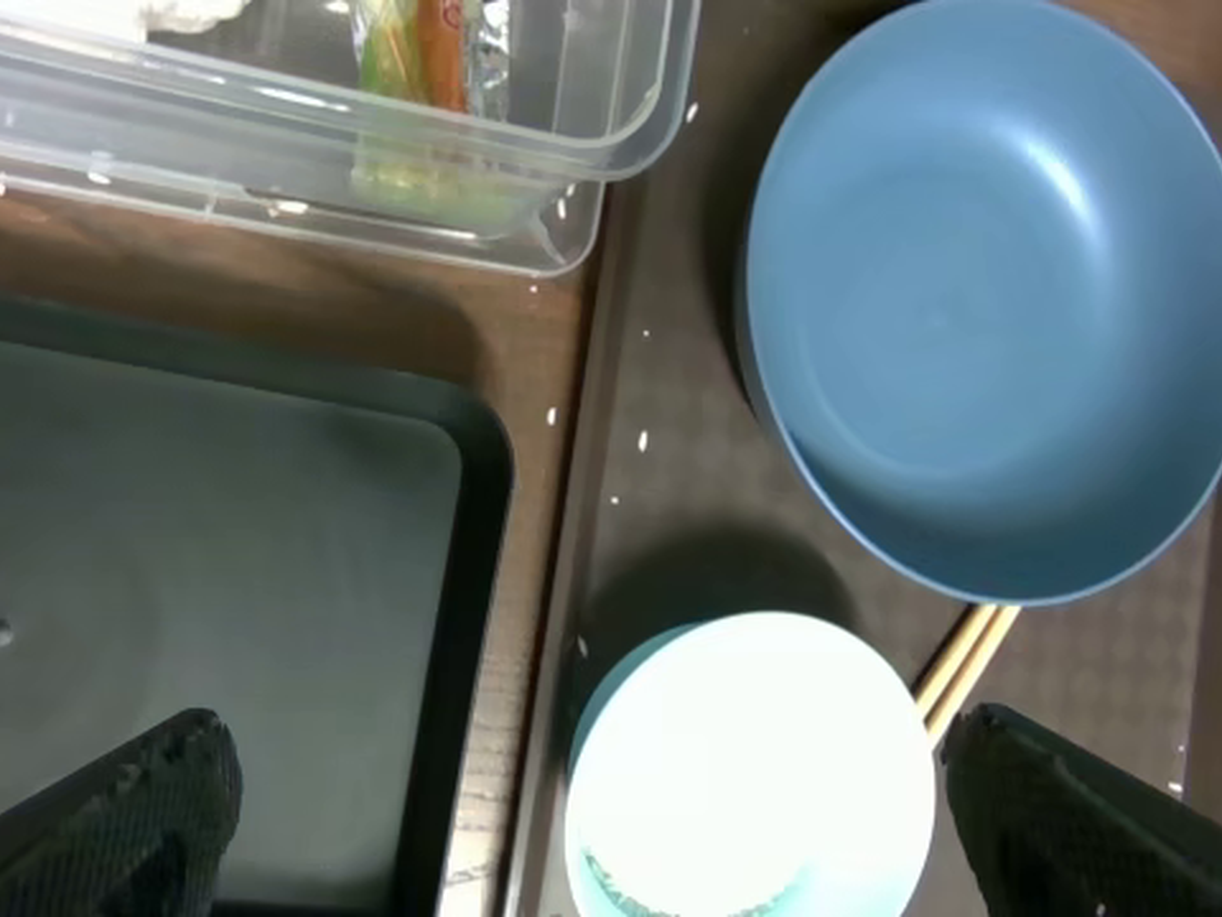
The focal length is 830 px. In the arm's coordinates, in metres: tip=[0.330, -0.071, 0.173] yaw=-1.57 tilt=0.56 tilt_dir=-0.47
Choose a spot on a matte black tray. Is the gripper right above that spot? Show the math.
Matte black tray: pixel (126, 520)
Spot straight below the gripper: (430, 584)
Error right in the image: about -0.089 m
Error up in the image: about 0.021 m
Image right, in the arm's axes = (cos(yaw), sin(yaw)) = (cos(-1.57), sin(-1.57)) = (0.001, -1.000)
Image up, in the arm's axes = (-sin(yaw), cos(yaw)) = (1.000, 0.001)
Move = error right * image right + error up * image up = -0.089 * (0.001, -1.000) + 0.021 * (1.000, 0.001) = (0.021, 0.089) m
New position = tip + move = (0.330, -0.071) + (0.021, 0.089) = (0.351, 0.018) m
Distance to move = sqrt(0.021^2 + 0.089^2) = 0.091 m
Lined up (within 0.02 m)? 0.091 >= 0.02, so no
